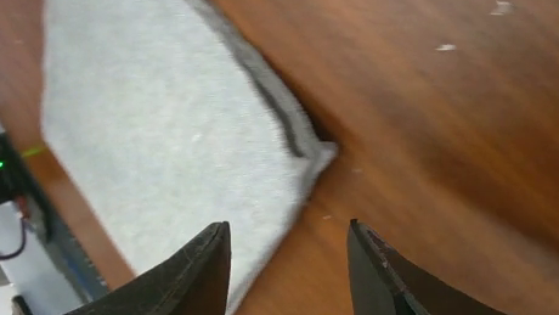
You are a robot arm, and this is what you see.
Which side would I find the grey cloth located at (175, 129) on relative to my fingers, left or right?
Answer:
left
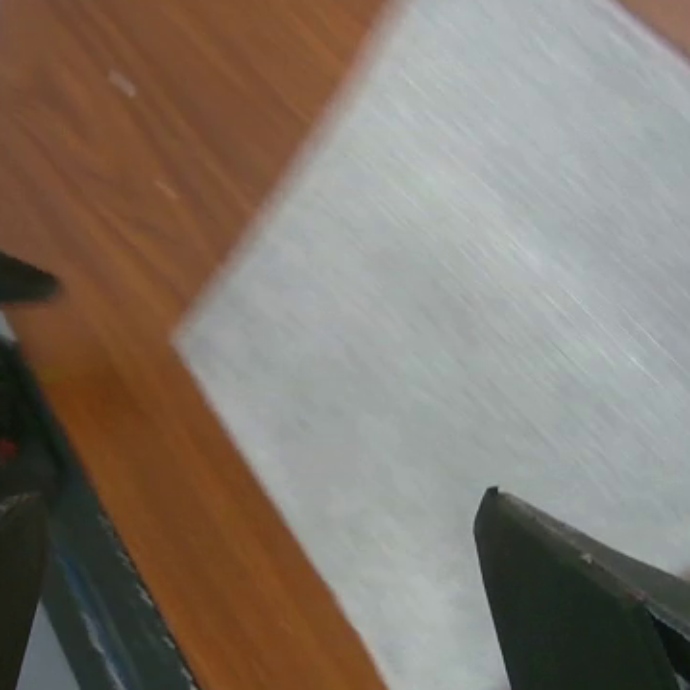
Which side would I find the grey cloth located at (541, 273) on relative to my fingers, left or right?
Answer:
right
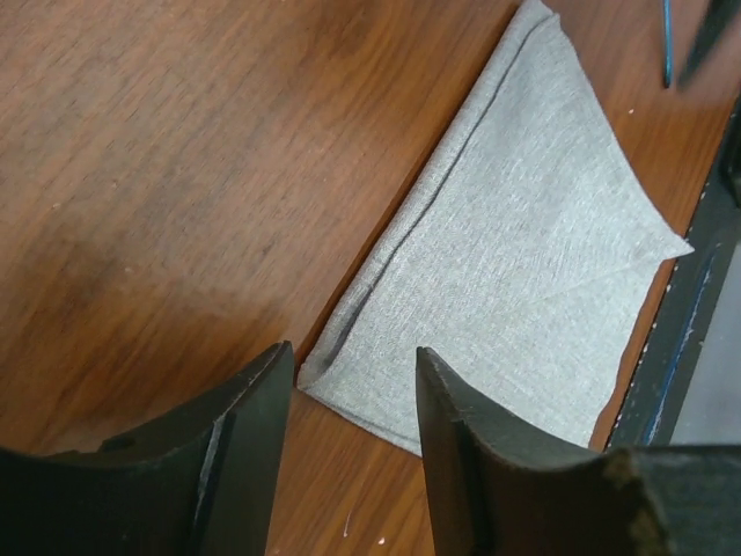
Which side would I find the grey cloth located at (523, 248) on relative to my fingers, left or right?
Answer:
right
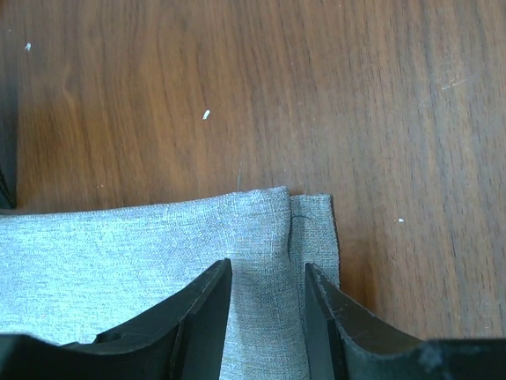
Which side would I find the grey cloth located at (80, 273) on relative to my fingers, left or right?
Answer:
left
